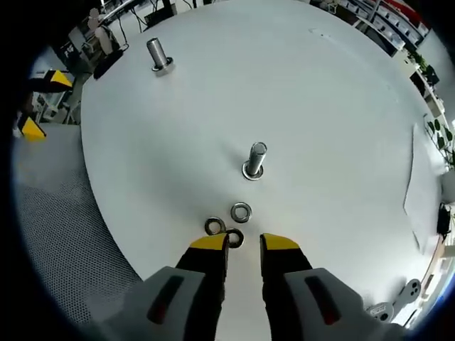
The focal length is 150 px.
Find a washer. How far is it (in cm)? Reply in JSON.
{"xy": [240, 205], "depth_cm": 13.6}
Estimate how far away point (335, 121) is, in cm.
15.8
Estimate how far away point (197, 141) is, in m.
0.152
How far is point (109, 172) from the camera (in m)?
0.147
